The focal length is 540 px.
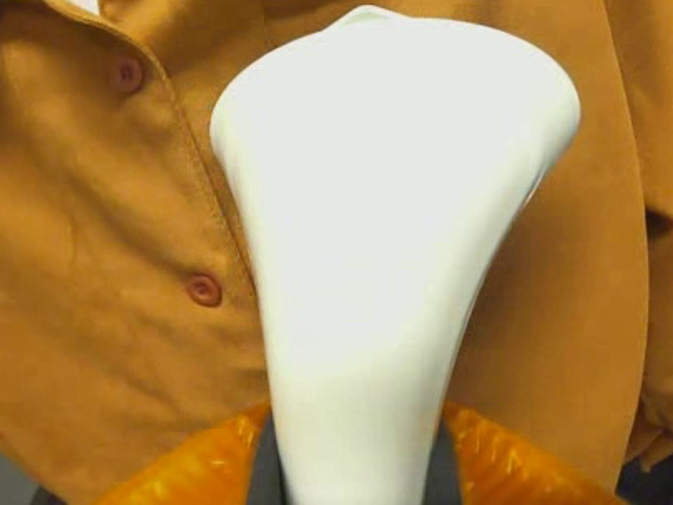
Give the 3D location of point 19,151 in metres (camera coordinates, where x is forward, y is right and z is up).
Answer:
(0.192, -0.130, 0.042)

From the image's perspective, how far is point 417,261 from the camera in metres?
0.115

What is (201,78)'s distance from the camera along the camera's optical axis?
0.569 ft

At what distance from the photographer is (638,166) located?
0.186 meters

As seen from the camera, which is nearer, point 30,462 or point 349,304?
point 349,304

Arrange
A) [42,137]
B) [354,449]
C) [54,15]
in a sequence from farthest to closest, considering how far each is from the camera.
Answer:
1. [42,137]
2. [54,15]
3. [354,449]

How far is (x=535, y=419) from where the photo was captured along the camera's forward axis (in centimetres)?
23.0

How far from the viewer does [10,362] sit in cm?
24.6

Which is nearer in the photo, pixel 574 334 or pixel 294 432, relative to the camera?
pixel 294 432

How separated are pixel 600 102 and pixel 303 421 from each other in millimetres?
156

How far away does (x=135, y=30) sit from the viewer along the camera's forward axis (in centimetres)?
15.9

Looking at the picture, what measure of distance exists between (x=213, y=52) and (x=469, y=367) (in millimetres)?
172

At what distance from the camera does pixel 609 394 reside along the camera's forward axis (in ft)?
0.746

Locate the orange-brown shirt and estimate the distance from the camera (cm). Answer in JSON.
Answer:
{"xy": [62, 218], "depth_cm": 20.6}

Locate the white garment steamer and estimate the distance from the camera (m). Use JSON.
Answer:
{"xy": [378, 218], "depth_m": 0.115}

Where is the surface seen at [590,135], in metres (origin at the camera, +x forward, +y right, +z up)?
(0.177, 0.092, 0.046)

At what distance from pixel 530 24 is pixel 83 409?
0.290 meters

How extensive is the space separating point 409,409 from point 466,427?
0.022m

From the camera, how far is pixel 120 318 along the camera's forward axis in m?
0.228
